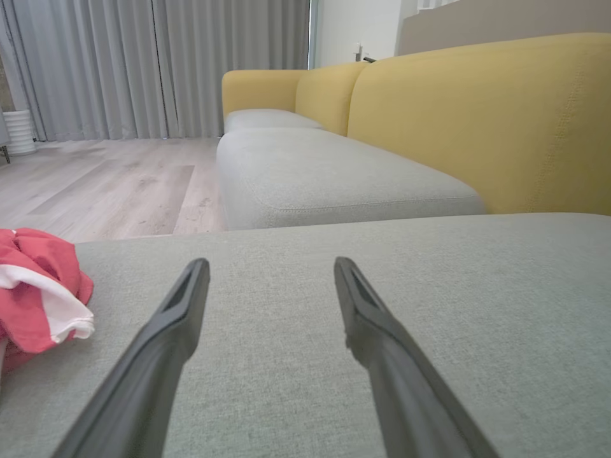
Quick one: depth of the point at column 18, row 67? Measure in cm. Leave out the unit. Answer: 277.3
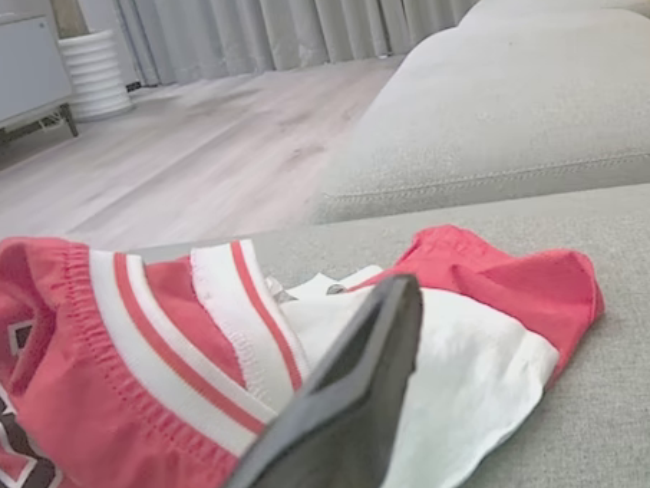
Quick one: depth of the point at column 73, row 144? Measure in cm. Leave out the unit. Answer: 318.0
